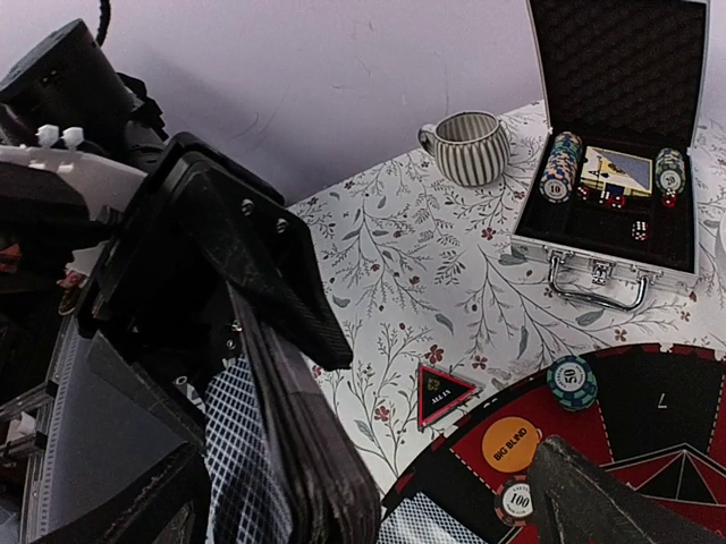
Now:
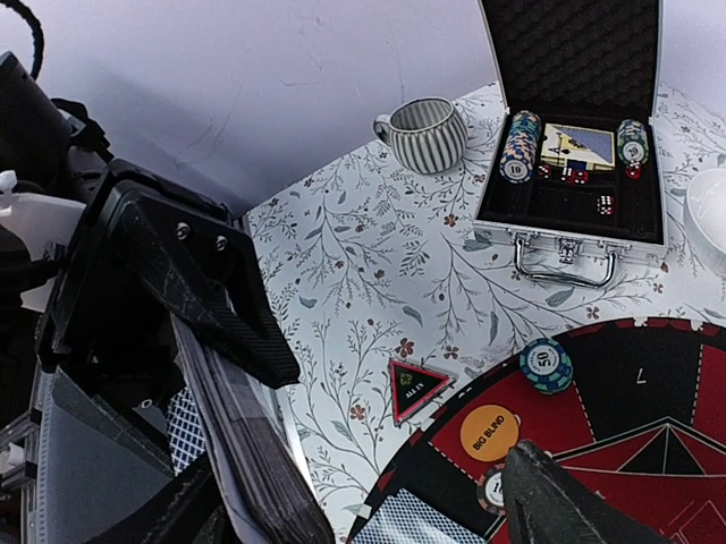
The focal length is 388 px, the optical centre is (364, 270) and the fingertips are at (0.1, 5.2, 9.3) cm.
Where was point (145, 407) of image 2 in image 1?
[180, 383]
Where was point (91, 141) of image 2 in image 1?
[149, 117]
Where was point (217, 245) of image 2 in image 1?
[277, 227]
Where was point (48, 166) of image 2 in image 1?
[106, 134]
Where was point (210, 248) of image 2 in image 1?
[270, 229]
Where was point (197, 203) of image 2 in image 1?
[259, 185]
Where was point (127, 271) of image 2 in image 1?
[185, 241]
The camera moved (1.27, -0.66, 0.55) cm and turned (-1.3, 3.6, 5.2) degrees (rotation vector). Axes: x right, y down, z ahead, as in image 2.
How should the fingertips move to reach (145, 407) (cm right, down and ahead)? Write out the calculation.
Match in image 1: (180, 383)
Lens distortion: too large to triangulate
Estimated depth ≈ 15.1 cm
Right of the camera ≈ -10.1 cm
Down from the camera ≈ 6.3 cm
From the fingertips = (right, down, depth) - fingertips = (-10.1, 6.3, 15.1) - (0.1, 5.2, 9.3) = (-10.2, 1.1, 5.8) cm
Would the fingertips close on that exact spot? no
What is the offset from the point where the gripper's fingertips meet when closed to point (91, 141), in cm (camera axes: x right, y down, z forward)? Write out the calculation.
Match in image 1: (149, 117)
Lens distortion: too large to triangulate
Estimated depth ≈ 20.1 cm
Right of the camera ≈ -18.0 cm
Down from the camera ≈ -8.5 cm
From the fingertips = (right, down, depth) - fingertips = (-18.0, -8.5, 20.1) - (0.1, 5.2, 9.3) = (-18.1, -13.7, 10.8) cm
Would the fingertips close on that exact spot? no
